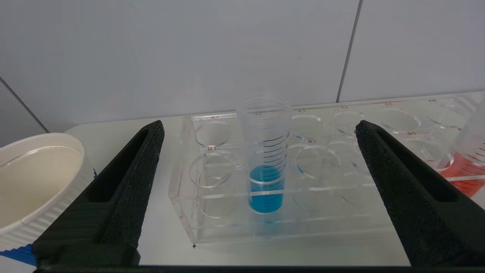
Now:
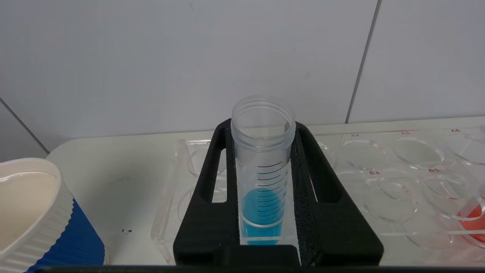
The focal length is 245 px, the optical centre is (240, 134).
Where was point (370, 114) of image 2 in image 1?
[358, 90]
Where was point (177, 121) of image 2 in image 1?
[179, 103]
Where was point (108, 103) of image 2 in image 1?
[113, 88]
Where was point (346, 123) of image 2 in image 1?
[336, 99]
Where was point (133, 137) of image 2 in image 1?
[137, 120]
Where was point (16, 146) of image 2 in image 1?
[22, 133]
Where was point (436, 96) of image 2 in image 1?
[416, 72]
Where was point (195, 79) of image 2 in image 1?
[196, 61]
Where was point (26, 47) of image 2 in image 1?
[34, 34]
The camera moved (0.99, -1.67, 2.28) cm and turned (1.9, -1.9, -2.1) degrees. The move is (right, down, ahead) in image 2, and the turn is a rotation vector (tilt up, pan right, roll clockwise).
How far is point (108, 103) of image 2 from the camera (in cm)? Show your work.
In image 1: (113, 88)
Lens distortion: small
With the camera's turn undone = (113, 88) rotated by (-1.9, 1.9, 2.1) degrees = (125, 93)
Disparity in x = 125 - 108 = 17 px
Pixels from centre = 125 - 240 = -115 px
Depth = (focal length * move right - pixels from centre * move ahead) / disparity = (245 * 0.99 - (-115) * 2.28) / 17 = (242.55 - (-262.2)) / 17 = 504.75 / 17 = 29.7 cm
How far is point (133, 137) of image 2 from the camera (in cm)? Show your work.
In image 1: (137, 120)
Lens distortion: small
With the camera's turn undone = (137, 120) rotated by (-1.9, 1.9, 2.1) degrees = (147, 125)
Disparity in x = 147 - 133 = 14 px
Pixels from centre = 147 - 240 = -93 px
Depth = (focal length * move right - pixels from centre * move ahead) / disparity = (245 * 0.99 - (-93) * 2.28) / 14 = (242.55 - (-212.04)) / 14 = 454.59 / 14 = 32.5 cm
